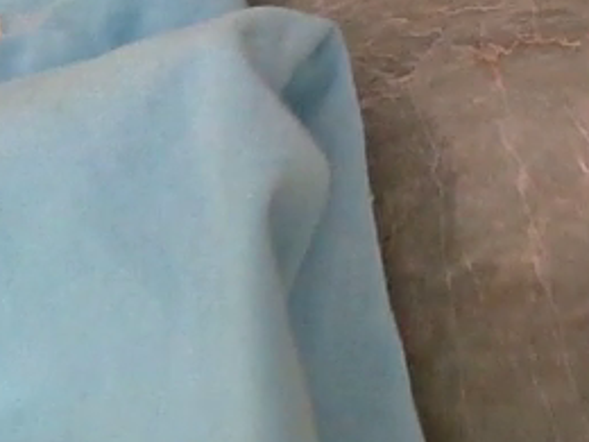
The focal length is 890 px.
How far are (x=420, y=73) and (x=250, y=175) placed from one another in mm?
54

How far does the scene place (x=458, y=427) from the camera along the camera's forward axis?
0.535 feet

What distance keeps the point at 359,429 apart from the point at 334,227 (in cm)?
3.6

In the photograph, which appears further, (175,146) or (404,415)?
(404,415)

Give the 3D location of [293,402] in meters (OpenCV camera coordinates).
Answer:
(0.000, 0.026, 0.129)

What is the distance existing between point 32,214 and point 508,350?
0.084 meters

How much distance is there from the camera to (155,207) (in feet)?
0.428

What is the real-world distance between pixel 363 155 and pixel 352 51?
24 millimetres

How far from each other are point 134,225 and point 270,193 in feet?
0.072

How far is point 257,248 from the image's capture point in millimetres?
125

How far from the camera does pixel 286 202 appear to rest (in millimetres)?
125

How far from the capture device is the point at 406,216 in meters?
0.166

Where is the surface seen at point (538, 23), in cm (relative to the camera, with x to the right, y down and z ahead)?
(4.4, -3.6, 15.4)

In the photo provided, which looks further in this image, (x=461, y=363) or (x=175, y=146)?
(x=461, y=363)

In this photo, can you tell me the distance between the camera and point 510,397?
0.159 m

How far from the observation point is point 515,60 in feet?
0.513

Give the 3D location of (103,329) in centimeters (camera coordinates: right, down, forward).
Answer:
(-2.8, 1.6, 13.8)

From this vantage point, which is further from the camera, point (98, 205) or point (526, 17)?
point (526, 17)

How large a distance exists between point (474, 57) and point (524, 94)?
12 mm

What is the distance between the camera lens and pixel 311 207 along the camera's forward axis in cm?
12.9

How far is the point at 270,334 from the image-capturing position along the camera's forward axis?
4.99 inches
